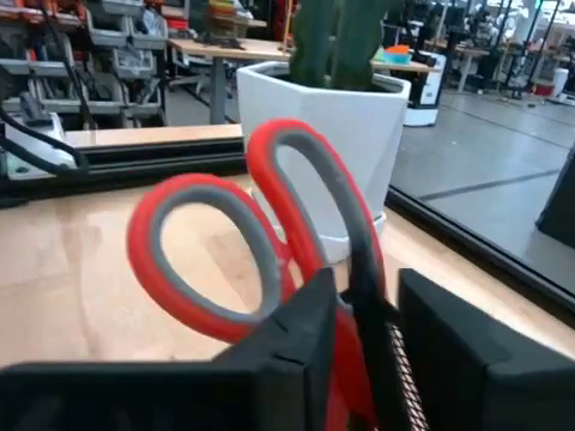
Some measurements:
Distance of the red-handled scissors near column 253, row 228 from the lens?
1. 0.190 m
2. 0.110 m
2. 0.110 m
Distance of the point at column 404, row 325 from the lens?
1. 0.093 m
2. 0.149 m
1. 0.093 m
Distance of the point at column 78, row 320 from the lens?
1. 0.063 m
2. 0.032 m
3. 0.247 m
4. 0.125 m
3. 0.247 m
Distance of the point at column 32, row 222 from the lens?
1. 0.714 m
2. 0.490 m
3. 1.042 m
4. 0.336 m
4. 0.336 m
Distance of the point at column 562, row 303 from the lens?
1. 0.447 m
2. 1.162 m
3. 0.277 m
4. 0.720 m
3. 0.277 m
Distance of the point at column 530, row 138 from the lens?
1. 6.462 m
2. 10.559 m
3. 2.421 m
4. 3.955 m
4. 3.955 m
